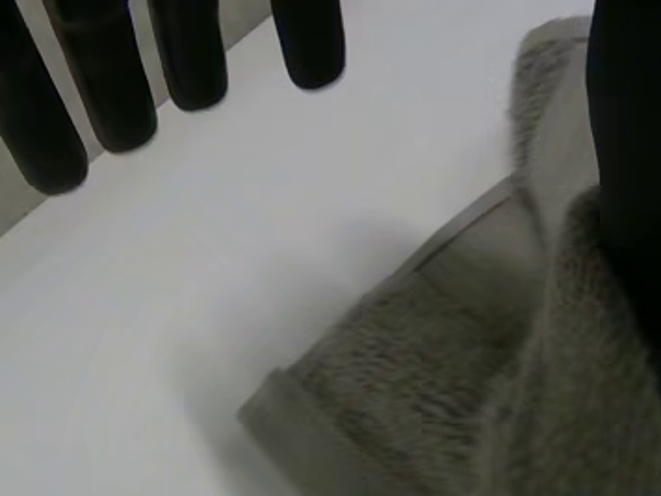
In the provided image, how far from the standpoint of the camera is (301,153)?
0.339 meters

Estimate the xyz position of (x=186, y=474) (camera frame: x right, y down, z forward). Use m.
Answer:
(-0.041, 0.064, 0.202)

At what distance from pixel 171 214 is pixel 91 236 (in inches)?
3.28

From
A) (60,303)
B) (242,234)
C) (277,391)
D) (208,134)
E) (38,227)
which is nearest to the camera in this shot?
(277,391)

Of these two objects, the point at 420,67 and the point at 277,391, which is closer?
the point at 277,391

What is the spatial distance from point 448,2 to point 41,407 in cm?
27.8

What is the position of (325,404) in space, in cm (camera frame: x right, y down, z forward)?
(-0.1, 4.1, 19.2)

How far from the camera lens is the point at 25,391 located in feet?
1.022

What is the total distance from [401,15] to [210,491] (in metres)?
0.306

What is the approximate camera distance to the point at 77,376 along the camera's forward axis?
0.293 m

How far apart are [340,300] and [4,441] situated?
160 mm

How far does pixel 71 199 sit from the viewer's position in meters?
0.547

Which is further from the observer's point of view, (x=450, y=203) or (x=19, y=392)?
(x=19, y=392)

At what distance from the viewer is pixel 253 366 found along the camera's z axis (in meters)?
0.225

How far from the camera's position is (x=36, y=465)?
0.836 ft

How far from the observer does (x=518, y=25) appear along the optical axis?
12.19 inches

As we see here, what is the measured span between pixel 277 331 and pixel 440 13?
0.721ft

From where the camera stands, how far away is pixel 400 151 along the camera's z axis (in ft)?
0.925

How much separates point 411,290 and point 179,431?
8.3cm

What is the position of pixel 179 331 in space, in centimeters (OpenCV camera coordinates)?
(-5.7, 3.2, 27.1)

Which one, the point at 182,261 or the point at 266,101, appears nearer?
the point at 182,261

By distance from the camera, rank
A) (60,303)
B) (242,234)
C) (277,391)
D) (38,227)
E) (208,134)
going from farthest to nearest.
(38,227)
(208,134)
(60,303)
(242,234)
(277,391)

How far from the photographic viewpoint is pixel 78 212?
499 millimetres
